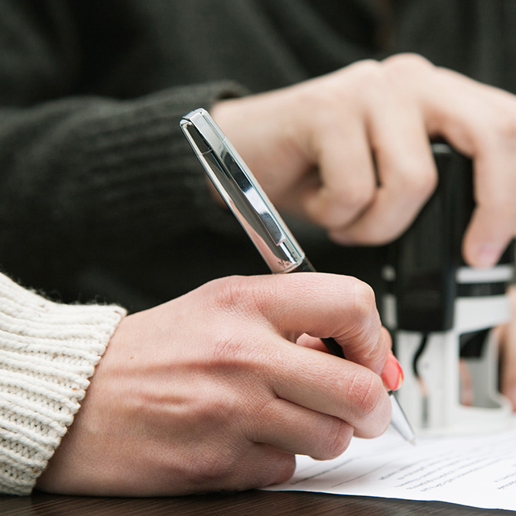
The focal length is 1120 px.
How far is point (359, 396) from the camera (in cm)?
37.3
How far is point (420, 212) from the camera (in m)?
0.476
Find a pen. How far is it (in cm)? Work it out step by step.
Position in the image: (260, 217)
Edge pixels: (188, 115), (413, 442)
Size in pixels = √((413 - 188)² + (442 - 115)²) = 397 px
Actual size ≈ 13.2 cm
Distance = focal length × actual size / size in pixels = 1120 × 13.2 / 397 = 37.2 cm
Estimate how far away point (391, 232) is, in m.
0.481
